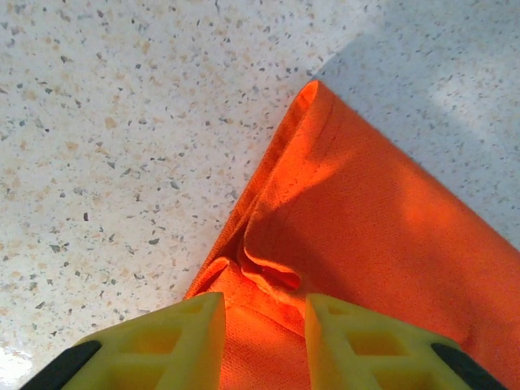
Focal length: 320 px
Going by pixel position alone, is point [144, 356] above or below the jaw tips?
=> Below
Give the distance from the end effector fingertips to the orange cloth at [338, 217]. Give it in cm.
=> Approximately 8 centimeters
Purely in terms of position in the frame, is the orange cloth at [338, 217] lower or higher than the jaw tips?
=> Higher
